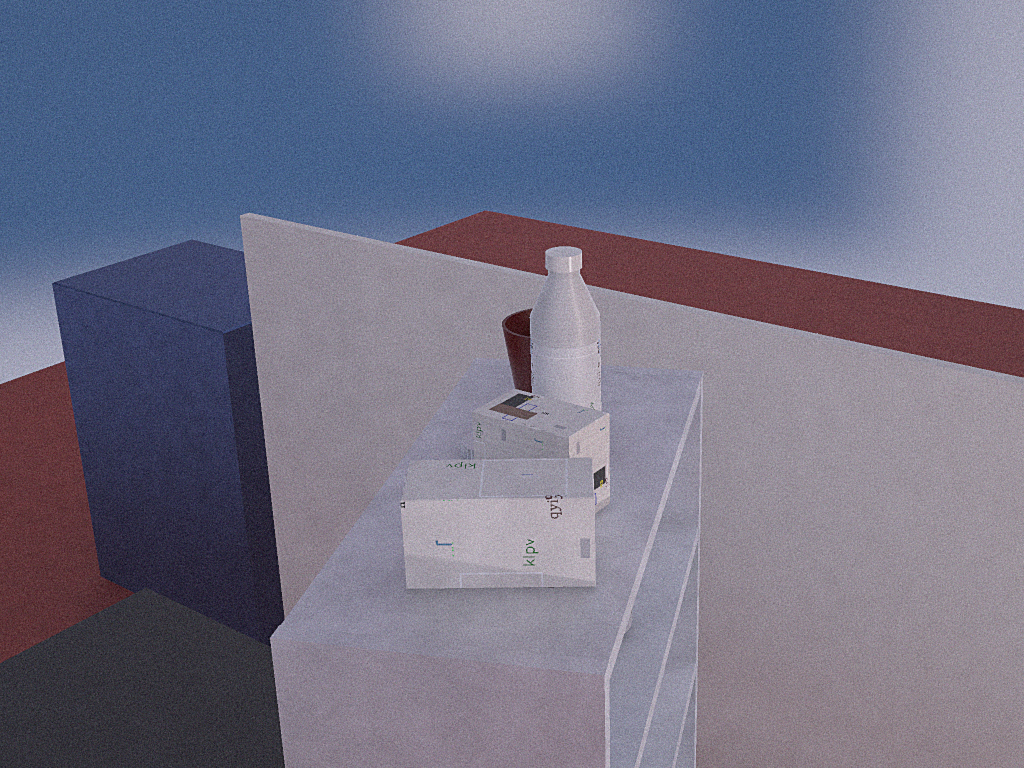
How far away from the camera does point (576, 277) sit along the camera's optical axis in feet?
3.772

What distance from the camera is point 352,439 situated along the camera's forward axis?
235.6 cm

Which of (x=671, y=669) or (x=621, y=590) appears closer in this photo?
(x=621, y=590)

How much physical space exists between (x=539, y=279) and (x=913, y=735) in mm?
787

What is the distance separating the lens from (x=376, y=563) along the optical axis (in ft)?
3.457

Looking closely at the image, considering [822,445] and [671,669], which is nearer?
[671,669]

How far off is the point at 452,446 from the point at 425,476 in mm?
218

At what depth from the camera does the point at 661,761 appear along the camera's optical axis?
1341 millimetres

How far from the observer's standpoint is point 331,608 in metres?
0.996

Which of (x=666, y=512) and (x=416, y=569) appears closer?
(x=416, y=569)

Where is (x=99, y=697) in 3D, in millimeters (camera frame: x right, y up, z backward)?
(-604, -459, -2064)

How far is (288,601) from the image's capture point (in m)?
2.627

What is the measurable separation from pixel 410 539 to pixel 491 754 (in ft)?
0.522

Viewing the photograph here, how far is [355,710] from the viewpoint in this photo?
0.969m

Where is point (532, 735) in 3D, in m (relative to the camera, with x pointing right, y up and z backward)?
(0.014, -0.235, -0.940)

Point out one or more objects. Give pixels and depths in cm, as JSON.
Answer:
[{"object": "bottle", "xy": [566, 334], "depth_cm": 114.7}]

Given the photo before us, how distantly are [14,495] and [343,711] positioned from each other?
3.782 metres

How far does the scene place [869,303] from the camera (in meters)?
5.852
